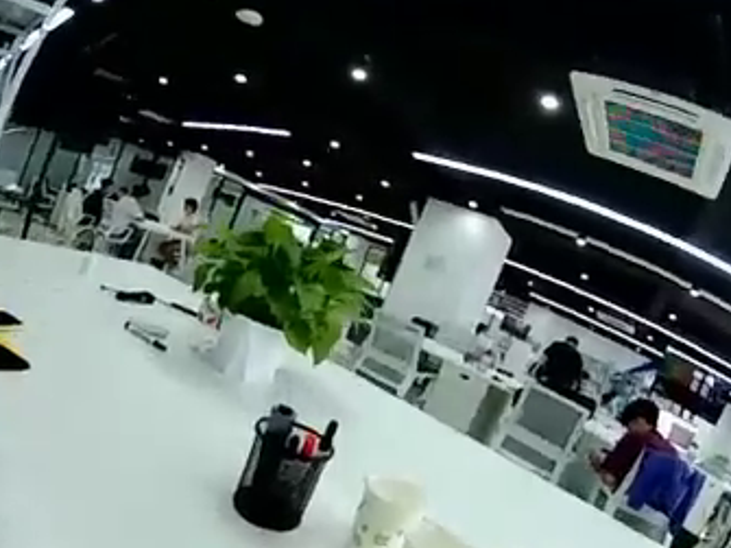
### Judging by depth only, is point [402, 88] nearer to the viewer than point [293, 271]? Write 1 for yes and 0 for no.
0

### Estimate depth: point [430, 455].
90.1 cm

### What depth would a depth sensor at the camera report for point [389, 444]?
87.0 cm

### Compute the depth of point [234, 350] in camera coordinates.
86.7 cm

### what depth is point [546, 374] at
278.6 cm

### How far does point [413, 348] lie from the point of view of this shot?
346.9 cm

